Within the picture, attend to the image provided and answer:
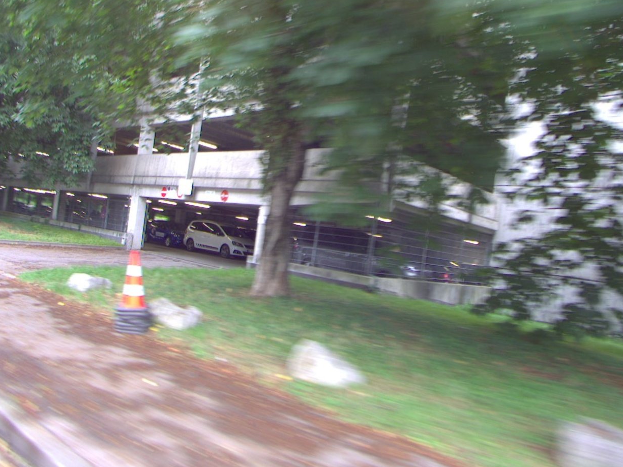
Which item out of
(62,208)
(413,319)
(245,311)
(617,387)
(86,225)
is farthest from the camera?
(62,208)

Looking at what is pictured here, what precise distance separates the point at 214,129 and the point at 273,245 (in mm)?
12969

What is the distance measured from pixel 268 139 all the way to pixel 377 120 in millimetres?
6253

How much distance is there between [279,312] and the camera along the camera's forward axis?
27.4 feet

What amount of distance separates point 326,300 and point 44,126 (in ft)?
44.5

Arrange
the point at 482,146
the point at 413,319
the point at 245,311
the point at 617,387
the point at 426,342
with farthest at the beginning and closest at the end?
the point at 413,319 > the point at 245,311 > the point at 426,342 > the point at 617,387 > the point at 482,146

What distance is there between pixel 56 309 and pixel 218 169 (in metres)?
9.97

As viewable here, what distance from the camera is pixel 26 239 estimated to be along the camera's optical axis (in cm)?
1767

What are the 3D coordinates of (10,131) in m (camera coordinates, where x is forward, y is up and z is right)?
(19.06, 3.77, -11.58)

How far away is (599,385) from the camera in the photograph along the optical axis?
20.7 ft

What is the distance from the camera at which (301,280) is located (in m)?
12.9

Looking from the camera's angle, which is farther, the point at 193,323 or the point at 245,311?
the point at 245,311

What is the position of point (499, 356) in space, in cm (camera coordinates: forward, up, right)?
(746, -176, 277)

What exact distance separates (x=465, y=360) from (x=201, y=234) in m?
20.6

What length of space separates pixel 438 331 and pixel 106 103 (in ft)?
27.1

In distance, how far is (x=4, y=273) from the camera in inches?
411

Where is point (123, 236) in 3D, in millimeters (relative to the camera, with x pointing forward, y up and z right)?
(20494, -110, -7765)

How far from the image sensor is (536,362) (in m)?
7.40

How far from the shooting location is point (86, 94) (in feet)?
25.4

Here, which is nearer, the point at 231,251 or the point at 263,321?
the point at 263,321

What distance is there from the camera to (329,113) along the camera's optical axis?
348 centimetres

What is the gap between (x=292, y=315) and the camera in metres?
8.26

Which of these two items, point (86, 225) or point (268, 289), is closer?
point (268, 289)
